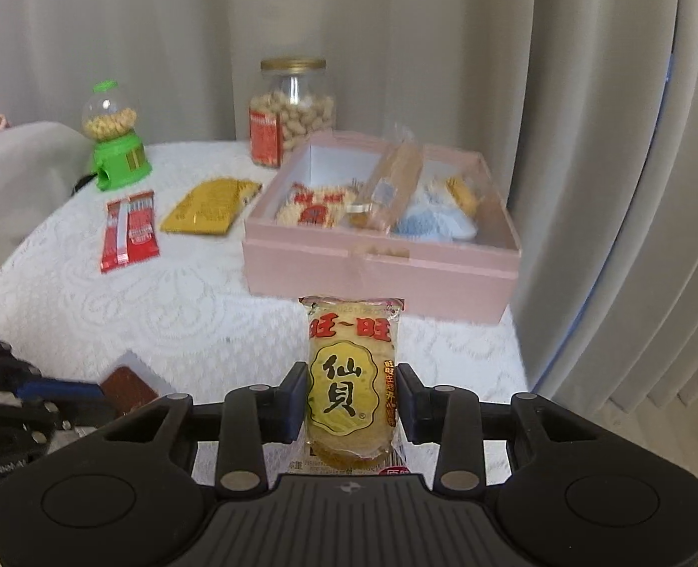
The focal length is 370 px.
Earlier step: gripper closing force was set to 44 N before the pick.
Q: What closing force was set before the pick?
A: 44 N
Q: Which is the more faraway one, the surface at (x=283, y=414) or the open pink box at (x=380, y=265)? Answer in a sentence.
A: Measured from the camera, the farther of the surface at (x=283, y=414) and the open pink box at (x=380, y=265) is the open pink box at (x=380, y=265).
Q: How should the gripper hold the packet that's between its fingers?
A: Use a light, steady grip so the brittle contents don't get crushed.
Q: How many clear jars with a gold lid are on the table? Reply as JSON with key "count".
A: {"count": 1}
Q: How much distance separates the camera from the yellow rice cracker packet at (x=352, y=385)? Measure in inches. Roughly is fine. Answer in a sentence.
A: The depth at the yellow rice cracker packet at (x=352, y=385) is 5 inches.
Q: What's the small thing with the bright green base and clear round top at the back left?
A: It's a toy-like gumball-style dispenser with snack pieces in its clear globe.
